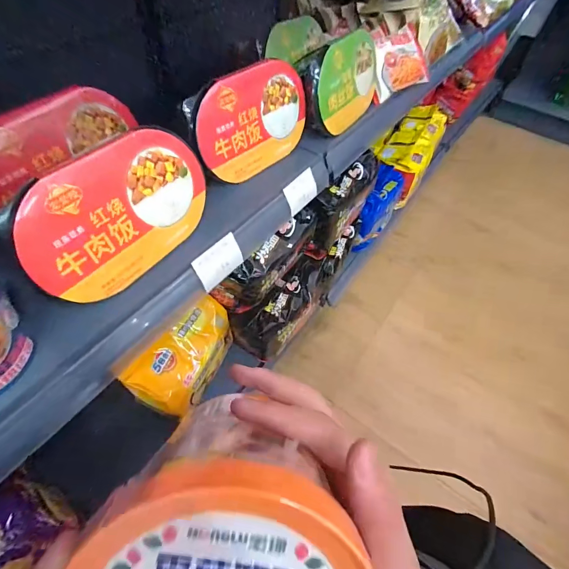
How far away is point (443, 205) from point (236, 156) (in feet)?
3.64

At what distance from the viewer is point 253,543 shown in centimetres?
11.6

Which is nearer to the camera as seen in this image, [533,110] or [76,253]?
[76,253]

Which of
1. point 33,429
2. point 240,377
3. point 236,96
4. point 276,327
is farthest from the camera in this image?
point 276,327

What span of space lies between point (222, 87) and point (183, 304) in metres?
0.27

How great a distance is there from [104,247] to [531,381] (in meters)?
1.13

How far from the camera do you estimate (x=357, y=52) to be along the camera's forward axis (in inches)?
22.50

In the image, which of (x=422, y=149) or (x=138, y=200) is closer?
(x=138, y=200)

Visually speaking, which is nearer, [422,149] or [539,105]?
[422,149]

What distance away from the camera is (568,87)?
1.75 m

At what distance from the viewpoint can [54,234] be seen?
0.996ft

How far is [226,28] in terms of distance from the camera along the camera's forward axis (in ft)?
1.62

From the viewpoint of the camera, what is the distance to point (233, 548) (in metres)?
0.12

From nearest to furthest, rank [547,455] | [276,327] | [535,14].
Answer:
[276,327]
[547,455]
[535,14]

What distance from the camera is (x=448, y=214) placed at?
1.30m

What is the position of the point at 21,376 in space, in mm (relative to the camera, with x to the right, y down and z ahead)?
(-238, 84, 313)

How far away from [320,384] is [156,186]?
0.76 m

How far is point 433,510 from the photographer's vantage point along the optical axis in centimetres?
33.9

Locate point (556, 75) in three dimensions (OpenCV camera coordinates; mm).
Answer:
(1470, -1132, 1802)

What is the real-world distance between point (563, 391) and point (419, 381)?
1.264ft

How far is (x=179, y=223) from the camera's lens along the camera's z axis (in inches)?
15.97

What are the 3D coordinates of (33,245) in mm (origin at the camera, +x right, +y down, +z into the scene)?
(-212, -33, 292)

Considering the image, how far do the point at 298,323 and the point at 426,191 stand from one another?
3.194 ft
